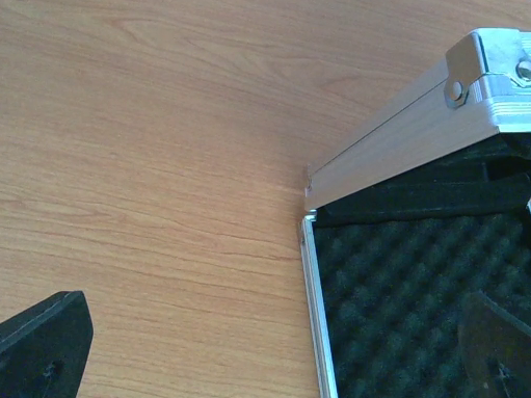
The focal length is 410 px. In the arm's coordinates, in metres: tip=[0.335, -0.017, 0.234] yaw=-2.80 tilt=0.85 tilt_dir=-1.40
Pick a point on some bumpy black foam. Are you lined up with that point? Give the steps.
Bumpy black foam: at (397, 277)
Spot straight below the gripper: (218, 333)
Gap right in the picture ≈ 0.136 m
Gap up in the picture ≈ 0.041 m
Picture right, in the arm's axes = (cos(yaw), sin(yaw)) = (cos(-2.80), sin(-2.80)) = (-0.942, -0.335)
Picture up, in the arm's axes = (-sin(yaw), cos(yaw)) = (0.335, -0.942)
Move = gap right * picture right + gap up * picture up = 0.136 * (-0.942, -0.335) + 0.041 * (0.335, -0.942) = (-0.114, -0.084) m
Target = tip + move = (0.335, -0.017) + (-0.114, -0.084) = (0.221, -0.101) m
Distance to move = sqrt((-0.114)^2 + (-0.084)^2) = 0.142 m
Lined up (within 0.02 m)? 0.142 >= 0.02, so no
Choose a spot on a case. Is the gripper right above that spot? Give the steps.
Case: at (420, 219)
Spot straight below the gripper: (218, 333)
Gap right in the picture ≈ 0.162 m
Gap up in the picture ≈ 0.089 m
Picture right, in the arm's axes = (cos(yaw), sin(yaw)) = (cos(-2.80), sin(-2.80)) = (-0.942, -0.335)
Picture up, in the arm's axes = (-sin(yaw), cos(yaw)) = (0.335, -0.942)
Move = gap right * picture right + gap up * picture up = 0.162 * (-0.942, -0.335) + 0.089 * (0.335, -0.942) = (-0.123, -0.138) m
Target = tip + move = (0.335, -0.017) + (-0.123, -0.138) = (0.212, -0.155) m
Distance to move = sqrt((-0.123)^2 + (-0.138)^2) = 0.185 m
Lined up (within 0.02 m)? 0.185 >= 0.02, so no
